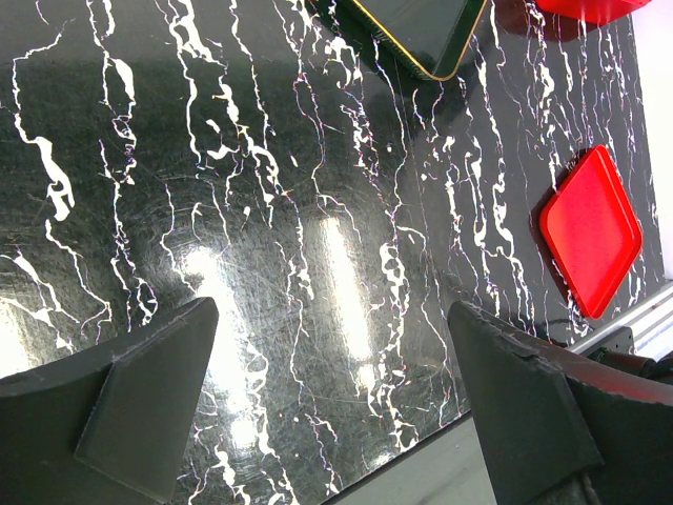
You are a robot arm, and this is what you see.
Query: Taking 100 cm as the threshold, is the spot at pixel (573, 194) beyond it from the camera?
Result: no
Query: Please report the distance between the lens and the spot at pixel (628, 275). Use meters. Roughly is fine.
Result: about 0.63 m
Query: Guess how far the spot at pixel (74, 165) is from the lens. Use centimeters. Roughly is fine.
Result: about 26 cm
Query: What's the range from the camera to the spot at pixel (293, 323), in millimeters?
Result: about 340 mm
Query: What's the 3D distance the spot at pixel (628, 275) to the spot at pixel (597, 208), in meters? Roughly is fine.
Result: about 0.13 m
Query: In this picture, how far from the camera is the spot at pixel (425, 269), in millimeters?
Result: about 414 mm
